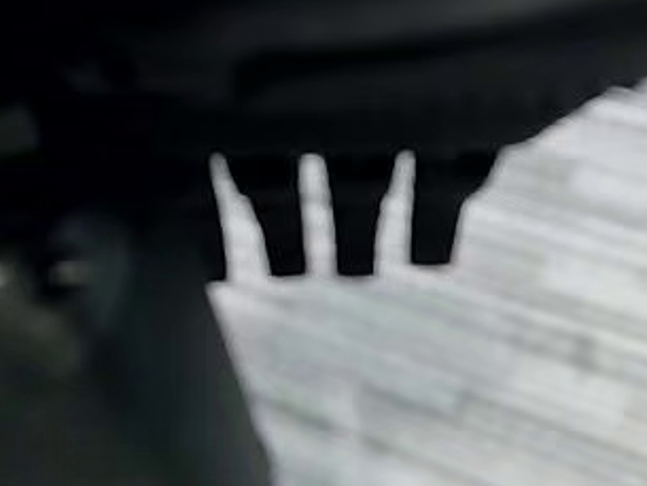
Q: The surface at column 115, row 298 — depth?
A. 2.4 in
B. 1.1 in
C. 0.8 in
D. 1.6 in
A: A
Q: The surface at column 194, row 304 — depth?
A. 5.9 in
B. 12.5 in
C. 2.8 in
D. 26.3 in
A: C
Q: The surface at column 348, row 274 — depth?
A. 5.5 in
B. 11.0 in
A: A
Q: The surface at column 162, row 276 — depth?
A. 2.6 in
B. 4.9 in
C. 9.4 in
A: A
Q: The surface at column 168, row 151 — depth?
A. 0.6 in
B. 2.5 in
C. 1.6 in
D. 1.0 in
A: B
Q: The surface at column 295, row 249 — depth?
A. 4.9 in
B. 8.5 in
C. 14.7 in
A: A
